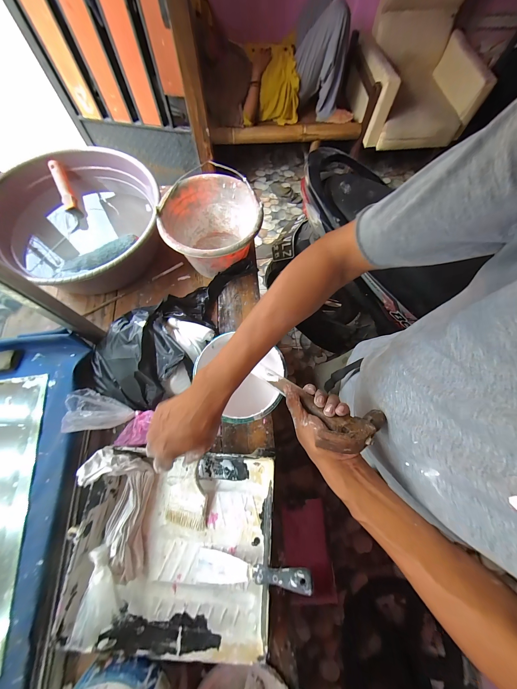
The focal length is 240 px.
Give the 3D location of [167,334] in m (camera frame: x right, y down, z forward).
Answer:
(-0.203, -0.023, 0.527)

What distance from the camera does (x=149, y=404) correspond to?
49.7 centimetres

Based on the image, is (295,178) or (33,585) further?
(295,178)

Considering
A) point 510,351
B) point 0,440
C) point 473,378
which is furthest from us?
point 0,440

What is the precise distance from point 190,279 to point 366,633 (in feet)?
5.347

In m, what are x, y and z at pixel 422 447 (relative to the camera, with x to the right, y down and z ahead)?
(0.168, 0.106, 0.242)

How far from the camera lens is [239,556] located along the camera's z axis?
0.437 metres

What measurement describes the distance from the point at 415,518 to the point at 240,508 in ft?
1.067

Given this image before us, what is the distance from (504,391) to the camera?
0.675 ft

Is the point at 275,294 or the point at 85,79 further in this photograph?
the point at 85,79

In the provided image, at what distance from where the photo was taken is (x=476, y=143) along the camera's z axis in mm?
173

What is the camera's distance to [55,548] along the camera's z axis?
0.426 m

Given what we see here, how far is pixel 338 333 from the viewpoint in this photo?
41.99 inches

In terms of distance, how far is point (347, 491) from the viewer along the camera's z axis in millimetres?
264

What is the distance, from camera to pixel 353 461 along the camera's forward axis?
0.278 m

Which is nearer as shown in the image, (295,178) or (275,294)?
(275,294)

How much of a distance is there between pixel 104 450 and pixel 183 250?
443 mm

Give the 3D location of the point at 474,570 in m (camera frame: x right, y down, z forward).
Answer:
(0.205, 0.215, 0.225)

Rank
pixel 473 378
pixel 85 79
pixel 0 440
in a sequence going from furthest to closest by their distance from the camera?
pixel 85 79, pixel 0 440, pixel 473 378

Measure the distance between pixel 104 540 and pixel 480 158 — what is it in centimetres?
73.3

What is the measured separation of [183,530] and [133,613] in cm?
15.1

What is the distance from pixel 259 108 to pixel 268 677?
2.510 meters

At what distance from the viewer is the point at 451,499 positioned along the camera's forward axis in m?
0.230
